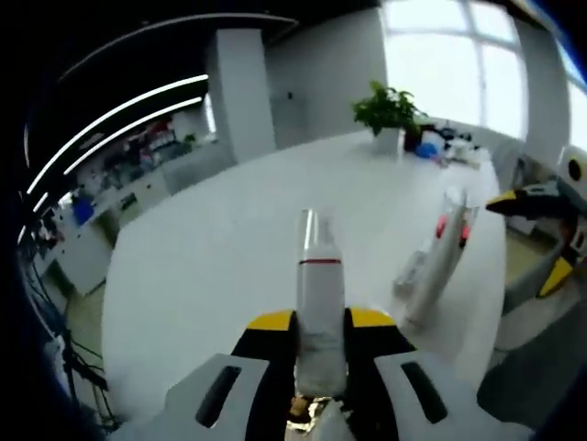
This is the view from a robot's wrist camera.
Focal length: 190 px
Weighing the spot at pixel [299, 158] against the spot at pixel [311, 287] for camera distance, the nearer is the spot at pixel [311, 287].
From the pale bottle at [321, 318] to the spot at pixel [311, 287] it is 2 cm.
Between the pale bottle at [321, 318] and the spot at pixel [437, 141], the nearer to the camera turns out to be the pale bottle at [321, 318].
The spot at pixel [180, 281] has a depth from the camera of 32 cm.
